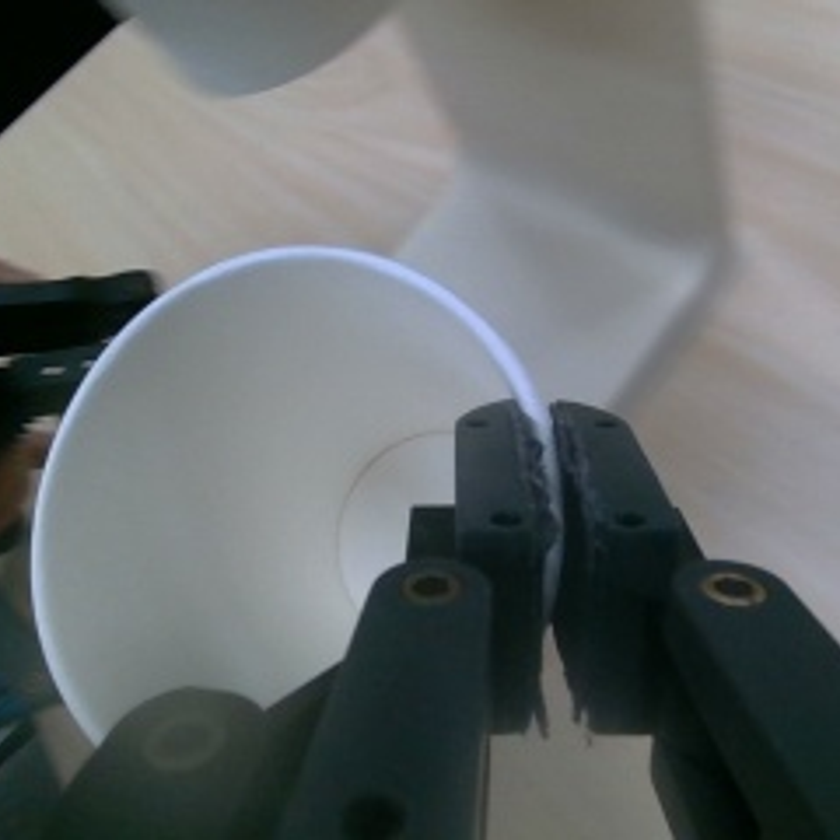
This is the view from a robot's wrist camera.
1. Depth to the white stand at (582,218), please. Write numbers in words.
Twenty-four centimetres
